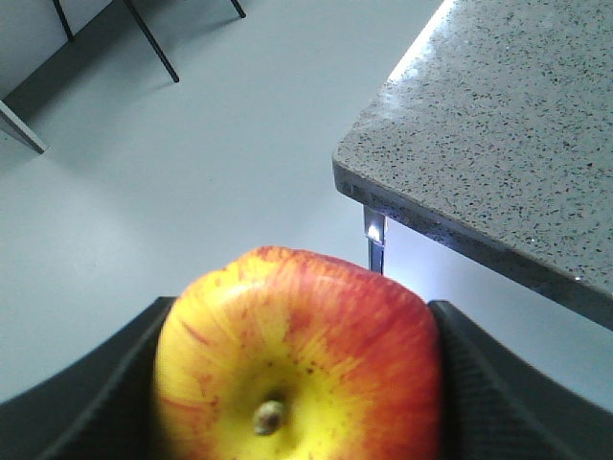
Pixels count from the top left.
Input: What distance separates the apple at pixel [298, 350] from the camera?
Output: ~9.2 cm
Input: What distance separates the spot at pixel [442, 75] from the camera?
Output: ~34.6 cm
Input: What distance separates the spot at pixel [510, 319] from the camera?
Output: ~106.8 cm
